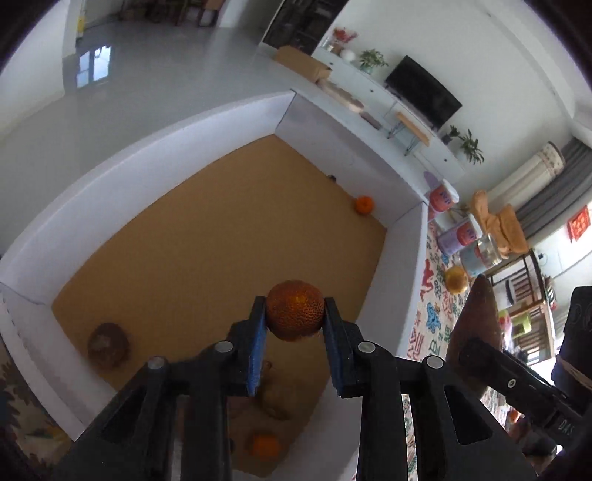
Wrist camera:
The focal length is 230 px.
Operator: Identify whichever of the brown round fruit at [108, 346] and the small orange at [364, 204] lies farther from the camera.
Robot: the small orange
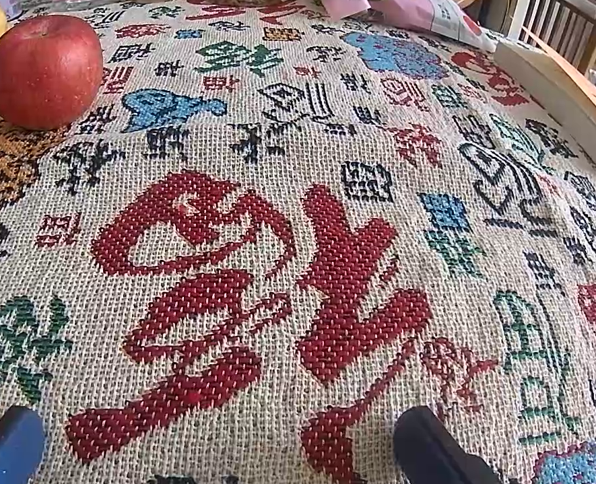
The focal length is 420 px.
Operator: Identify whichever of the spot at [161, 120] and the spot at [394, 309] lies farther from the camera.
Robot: the spot at [161, 120]
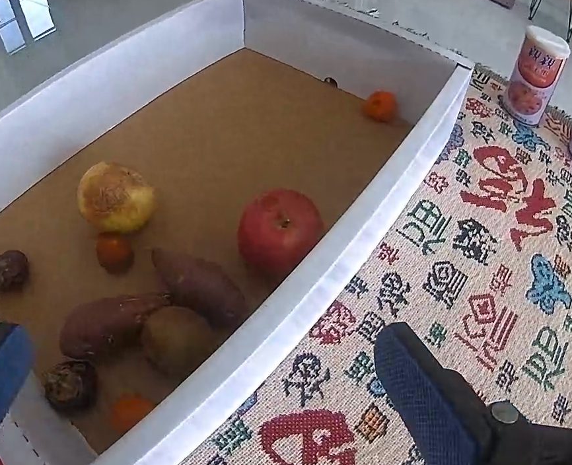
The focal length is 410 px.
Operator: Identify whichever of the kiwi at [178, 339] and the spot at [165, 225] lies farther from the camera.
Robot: the spot at [165, 225]
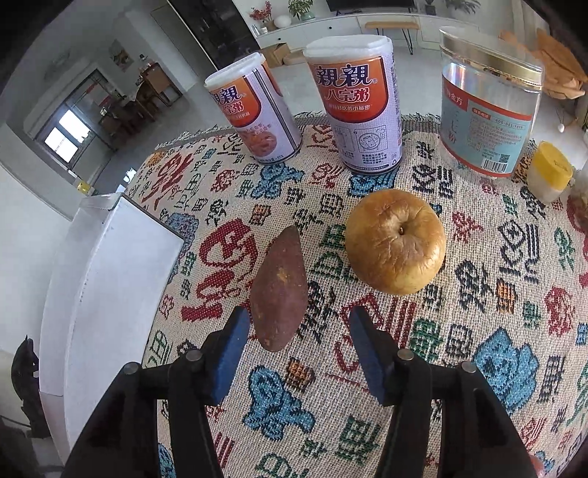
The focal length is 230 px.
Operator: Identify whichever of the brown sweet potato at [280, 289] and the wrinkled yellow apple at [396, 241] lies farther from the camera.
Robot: the brown sweet potato
